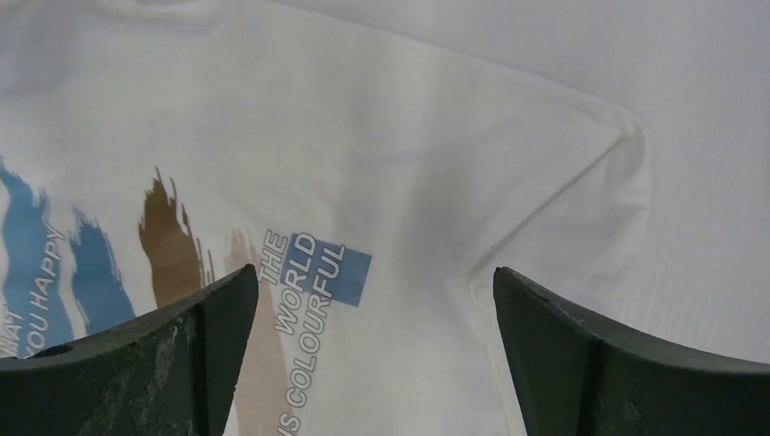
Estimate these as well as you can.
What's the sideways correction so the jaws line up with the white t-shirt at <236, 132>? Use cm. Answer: left 8.5 cm
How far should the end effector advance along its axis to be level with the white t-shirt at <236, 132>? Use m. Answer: about 0.112 m
